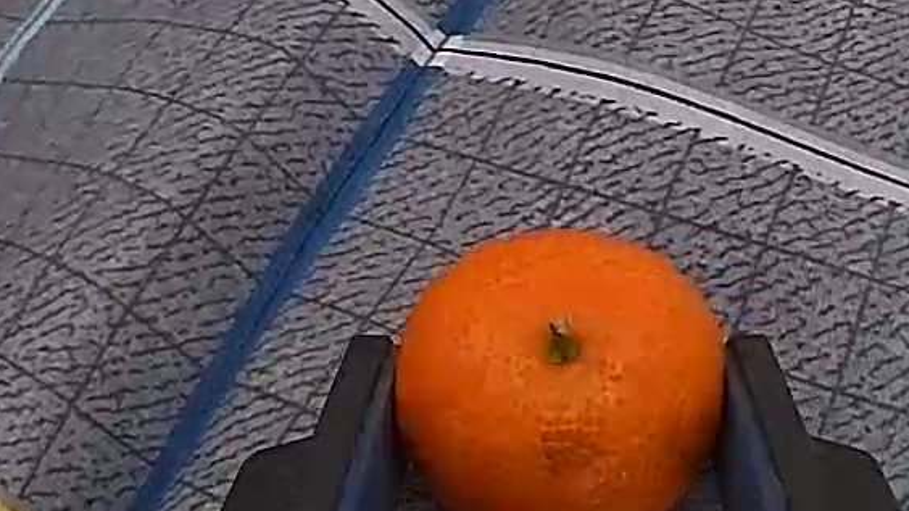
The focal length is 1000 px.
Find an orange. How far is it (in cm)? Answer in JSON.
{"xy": [556, 394], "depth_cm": 10.1}
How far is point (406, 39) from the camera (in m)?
0.180
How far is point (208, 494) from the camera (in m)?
0.125
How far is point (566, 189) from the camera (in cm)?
15.6
